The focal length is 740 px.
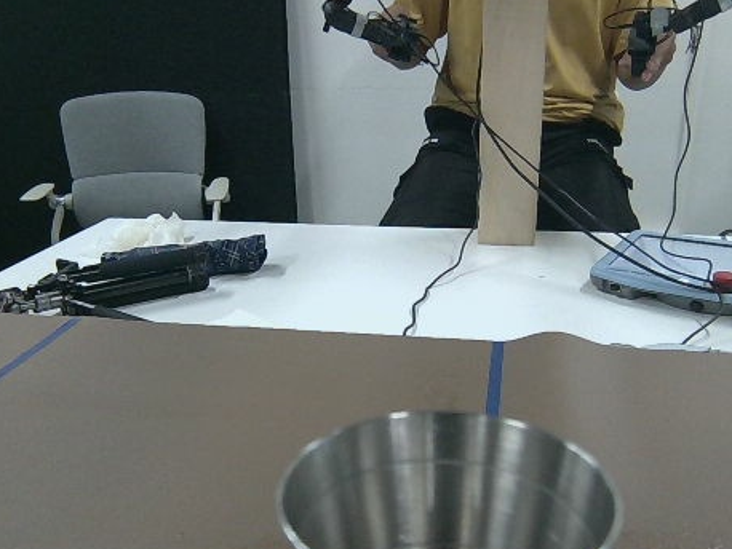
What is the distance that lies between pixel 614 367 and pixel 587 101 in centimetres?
108.4

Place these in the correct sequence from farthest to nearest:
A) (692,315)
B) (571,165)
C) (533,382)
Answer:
(571,165) > (692,315) > (533,382)

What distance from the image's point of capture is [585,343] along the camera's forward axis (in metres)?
0.62

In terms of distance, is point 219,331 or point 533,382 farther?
point 219,331

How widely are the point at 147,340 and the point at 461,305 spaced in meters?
0.46

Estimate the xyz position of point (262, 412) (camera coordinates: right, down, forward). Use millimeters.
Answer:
(-75, 101, 538)

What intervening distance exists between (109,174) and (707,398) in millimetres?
2160

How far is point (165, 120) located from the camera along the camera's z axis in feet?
7.67

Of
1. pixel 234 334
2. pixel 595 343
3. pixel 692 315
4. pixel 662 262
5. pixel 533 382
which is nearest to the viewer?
pixel 533 382

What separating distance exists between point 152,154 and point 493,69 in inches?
58.95

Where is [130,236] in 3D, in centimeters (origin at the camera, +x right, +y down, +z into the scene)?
(-39.2, -6.2, 124.9)

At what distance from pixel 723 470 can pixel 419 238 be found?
0.85m

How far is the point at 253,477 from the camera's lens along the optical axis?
462 millimetres

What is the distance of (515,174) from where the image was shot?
117.4cm

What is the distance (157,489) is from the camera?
0.45 meters

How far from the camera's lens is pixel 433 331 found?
2.990 feet

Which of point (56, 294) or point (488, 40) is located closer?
point (56, 294)

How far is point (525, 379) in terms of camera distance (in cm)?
57.1

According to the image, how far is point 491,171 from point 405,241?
7.32 inches

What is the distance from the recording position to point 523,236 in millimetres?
1206

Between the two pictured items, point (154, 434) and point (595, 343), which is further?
point (595, 343)

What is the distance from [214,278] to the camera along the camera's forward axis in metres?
1.11

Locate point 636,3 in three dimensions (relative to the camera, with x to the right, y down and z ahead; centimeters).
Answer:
(53.5, -53.4, 149.5)
